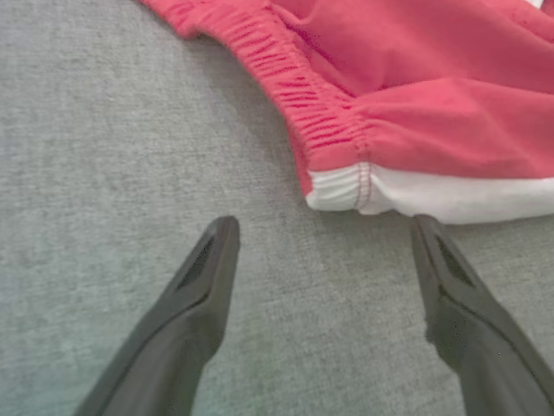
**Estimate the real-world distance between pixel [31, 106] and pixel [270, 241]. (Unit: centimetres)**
7.9 centimetres.

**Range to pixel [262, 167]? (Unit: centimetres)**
14.0 centimetres.

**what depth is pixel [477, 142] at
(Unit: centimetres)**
13.3 centimetres.

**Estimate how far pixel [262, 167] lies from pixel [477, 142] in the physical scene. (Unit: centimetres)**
6.8 centimetres.

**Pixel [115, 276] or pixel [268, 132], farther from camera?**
Pixel [268, 132].

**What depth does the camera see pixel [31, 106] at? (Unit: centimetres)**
13.2 centimetres.

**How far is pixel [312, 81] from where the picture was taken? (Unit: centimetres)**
13.2 centimetres.

